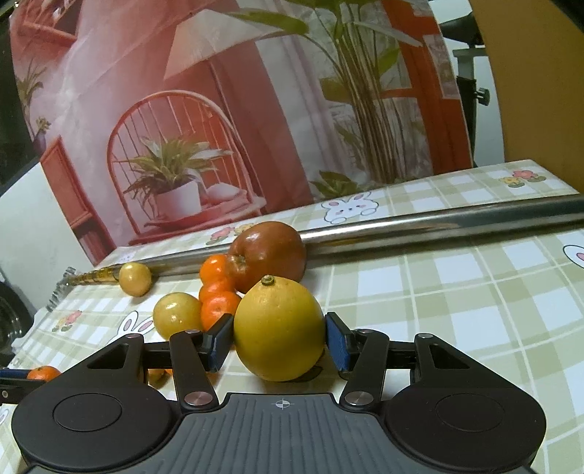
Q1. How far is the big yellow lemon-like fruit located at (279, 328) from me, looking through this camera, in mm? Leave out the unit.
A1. 118

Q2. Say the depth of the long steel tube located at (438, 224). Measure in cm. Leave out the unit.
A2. 20.4

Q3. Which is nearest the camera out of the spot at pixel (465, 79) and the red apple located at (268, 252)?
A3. red apple located at (268, 252)

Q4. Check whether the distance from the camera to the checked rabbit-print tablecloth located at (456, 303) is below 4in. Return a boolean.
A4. false

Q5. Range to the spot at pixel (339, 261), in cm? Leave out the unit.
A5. 24.9

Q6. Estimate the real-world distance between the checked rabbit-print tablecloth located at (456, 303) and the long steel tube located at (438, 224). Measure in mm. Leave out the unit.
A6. 76

